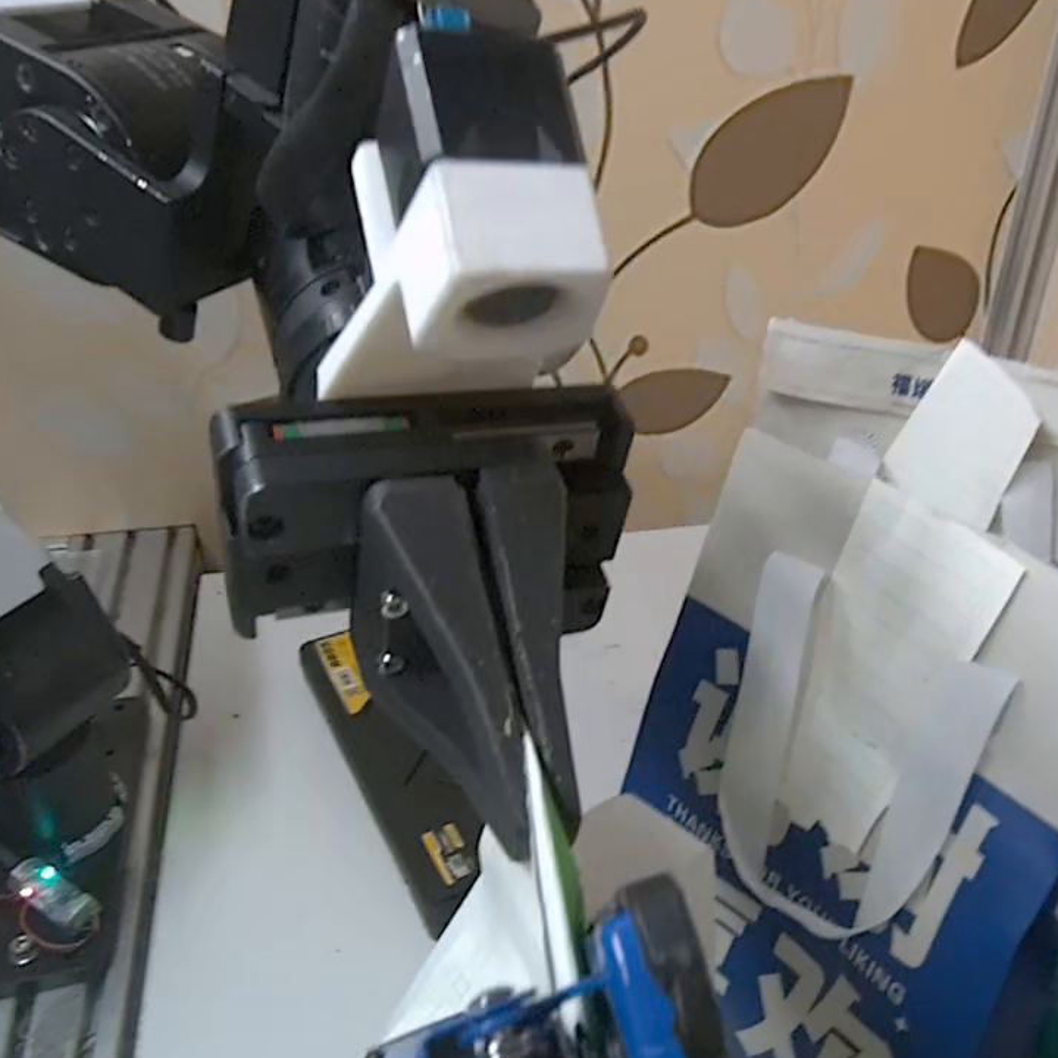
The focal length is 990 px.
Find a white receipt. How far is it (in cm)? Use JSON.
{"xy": [919, 591], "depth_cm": 39.3}
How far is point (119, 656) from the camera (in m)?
0.54
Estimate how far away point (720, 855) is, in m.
0.45
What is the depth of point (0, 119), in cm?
28.8
